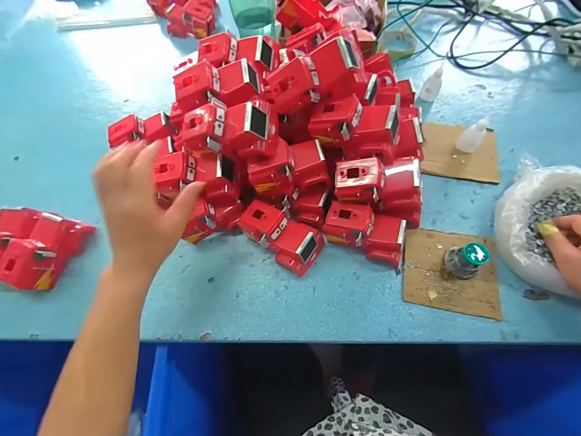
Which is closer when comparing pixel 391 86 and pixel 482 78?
pixel 391 86

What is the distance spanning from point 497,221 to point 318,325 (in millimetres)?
323

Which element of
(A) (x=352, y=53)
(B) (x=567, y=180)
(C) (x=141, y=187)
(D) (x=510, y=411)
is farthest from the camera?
(D) (x=510, y=411)

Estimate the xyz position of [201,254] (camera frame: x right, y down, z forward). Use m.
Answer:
(-0.149, 0.060, 0.446)

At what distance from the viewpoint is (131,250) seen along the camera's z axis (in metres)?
0.302

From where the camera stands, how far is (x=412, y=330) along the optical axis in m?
0.377

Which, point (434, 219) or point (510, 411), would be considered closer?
point (434, 219)

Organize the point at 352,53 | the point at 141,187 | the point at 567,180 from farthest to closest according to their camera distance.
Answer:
the point at 567,180 > the point at 352,53 > the point at 141,187

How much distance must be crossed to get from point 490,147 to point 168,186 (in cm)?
56.2

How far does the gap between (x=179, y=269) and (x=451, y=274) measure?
0.424 meters

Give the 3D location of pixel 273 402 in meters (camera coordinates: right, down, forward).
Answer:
(-0.040, 0.429, 0.622)

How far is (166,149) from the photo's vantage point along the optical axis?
482 mm

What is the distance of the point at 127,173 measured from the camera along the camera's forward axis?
0.293 metres

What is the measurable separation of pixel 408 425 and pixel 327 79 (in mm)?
513

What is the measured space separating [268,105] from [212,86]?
0.277 ft

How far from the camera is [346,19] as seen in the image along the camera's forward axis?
1.785 ft

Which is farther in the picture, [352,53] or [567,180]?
[567,180]

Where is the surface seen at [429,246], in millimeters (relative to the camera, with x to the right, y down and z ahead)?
(221, 45, 426)

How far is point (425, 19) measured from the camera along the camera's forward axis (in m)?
0.673

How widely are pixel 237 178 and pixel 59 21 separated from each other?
0.953 metres

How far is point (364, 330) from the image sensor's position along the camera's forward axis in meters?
0.380

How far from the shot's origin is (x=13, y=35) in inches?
31.94

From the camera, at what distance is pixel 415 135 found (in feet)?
1.295
